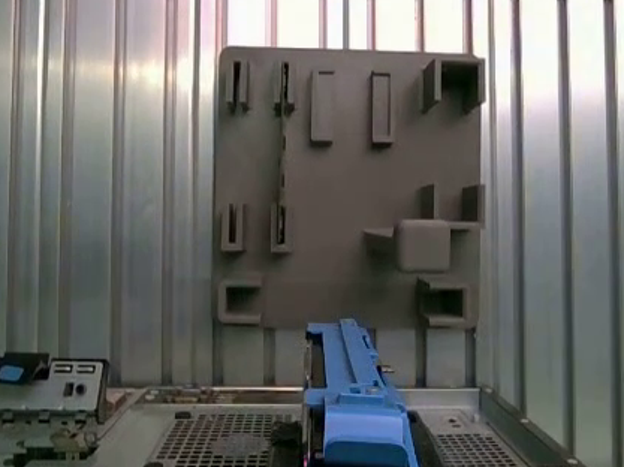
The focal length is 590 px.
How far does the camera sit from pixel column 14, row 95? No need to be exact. 458 mm
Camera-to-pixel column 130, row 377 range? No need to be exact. 463 mm
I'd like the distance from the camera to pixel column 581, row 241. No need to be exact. 476 mm
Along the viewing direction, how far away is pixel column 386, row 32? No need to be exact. 466 mm
